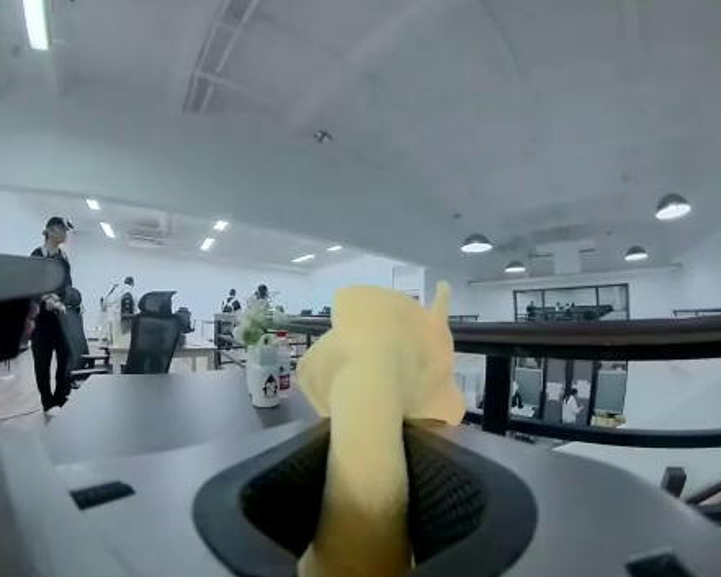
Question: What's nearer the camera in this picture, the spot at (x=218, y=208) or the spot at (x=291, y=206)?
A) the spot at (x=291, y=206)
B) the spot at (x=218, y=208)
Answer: B

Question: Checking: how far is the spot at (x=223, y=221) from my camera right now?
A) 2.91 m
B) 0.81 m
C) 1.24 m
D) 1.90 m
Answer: A

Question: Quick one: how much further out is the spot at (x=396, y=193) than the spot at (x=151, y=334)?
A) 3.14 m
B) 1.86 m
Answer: A

